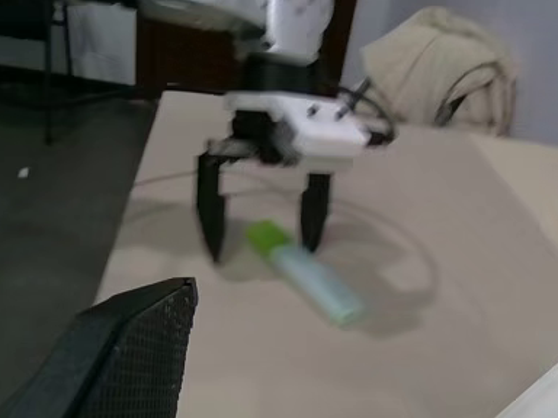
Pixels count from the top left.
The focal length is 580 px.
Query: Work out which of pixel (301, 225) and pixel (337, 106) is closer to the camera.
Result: pixel (337, 106)
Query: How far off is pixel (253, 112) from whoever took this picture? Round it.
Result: around 38cm
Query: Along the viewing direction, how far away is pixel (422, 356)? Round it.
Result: around 37cm
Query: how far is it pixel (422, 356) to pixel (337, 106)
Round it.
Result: around 17cm
